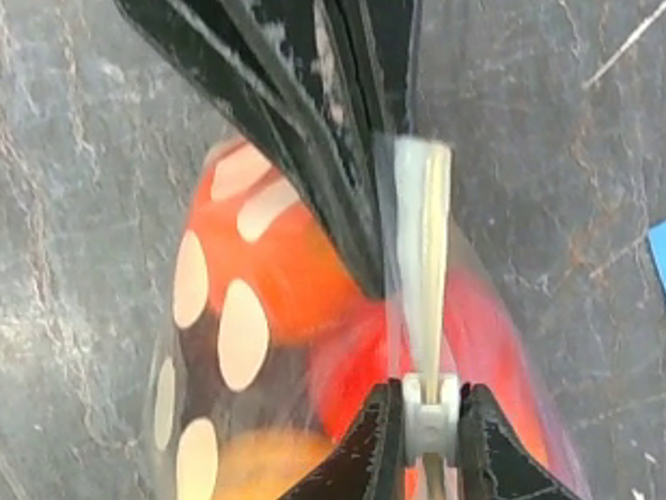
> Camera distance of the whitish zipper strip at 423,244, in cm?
The camera sees the whitish zipper strip at 423,244 at a depth of 14.0 centimetres.
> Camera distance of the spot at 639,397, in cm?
The camera sees the spot at 639,397 at a depth of 40.4 centimetres.
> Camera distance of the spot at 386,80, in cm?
The camera sees the spot at 386,80 at a depth of 13.3 centimetres.
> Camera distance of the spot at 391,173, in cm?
The camera sees the spot at 391,173 at a depth of 14.0 centimetres.
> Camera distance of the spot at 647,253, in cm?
The camera sees the spot at 647,253 at a depth of 39.5 centimetres.
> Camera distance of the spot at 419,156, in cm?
The camera sees the spot at 419,156 at a depth of 13.8 centimetres.
